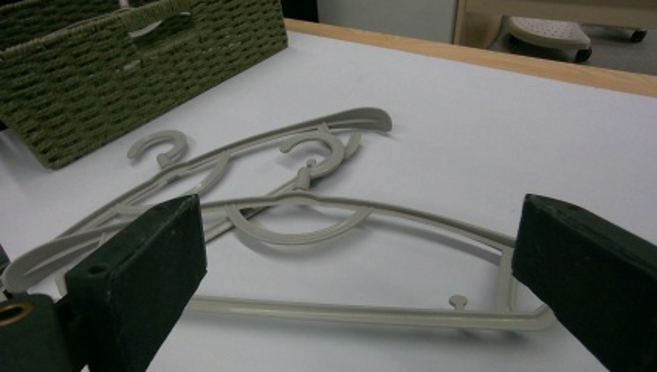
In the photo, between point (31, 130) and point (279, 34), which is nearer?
point (31, 130)

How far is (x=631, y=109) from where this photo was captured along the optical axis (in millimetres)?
328

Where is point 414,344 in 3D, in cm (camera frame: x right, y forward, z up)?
(5.1, 19.6, -9.3)

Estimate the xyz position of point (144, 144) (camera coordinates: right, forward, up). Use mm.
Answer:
(-208, 381, 46)

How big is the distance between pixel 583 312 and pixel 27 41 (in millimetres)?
710

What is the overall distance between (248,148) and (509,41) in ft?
6.22

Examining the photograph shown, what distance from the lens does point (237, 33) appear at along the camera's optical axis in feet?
1.56

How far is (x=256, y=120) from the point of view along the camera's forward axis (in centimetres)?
39.7

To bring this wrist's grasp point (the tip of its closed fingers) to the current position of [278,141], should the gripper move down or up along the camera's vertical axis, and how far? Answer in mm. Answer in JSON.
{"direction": "up", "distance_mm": 53}

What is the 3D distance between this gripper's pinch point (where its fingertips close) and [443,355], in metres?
0.13

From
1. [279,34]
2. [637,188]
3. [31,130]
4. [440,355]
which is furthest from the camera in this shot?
[279,34]

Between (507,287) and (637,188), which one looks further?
(637,188)

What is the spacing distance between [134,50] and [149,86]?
0.04 meters

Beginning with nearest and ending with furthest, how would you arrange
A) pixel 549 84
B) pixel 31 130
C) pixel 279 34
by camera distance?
pixel 31 130 → pixel 549 84 → pixel 279 34

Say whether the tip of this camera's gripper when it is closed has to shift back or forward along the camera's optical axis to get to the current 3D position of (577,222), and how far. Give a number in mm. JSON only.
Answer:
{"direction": "back", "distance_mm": 38}

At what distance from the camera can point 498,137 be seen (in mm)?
322

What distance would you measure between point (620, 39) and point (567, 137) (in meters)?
1.89

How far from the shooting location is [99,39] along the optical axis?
358mm

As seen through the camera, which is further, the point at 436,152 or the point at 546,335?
the point at 436,152

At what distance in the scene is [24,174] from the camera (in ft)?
1.23

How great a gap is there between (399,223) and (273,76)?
31.3cm

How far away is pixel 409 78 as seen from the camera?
1.399 feet

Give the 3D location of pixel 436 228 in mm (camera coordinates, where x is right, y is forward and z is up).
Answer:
(82, 254, -32)

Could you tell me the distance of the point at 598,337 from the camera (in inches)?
2.73

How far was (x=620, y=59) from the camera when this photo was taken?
1489 mm

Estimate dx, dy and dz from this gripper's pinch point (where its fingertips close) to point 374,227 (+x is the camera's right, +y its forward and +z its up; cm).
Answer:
(2.7, 14.9, -2.6)

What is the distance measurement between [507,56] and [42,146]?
58.2 centimetres
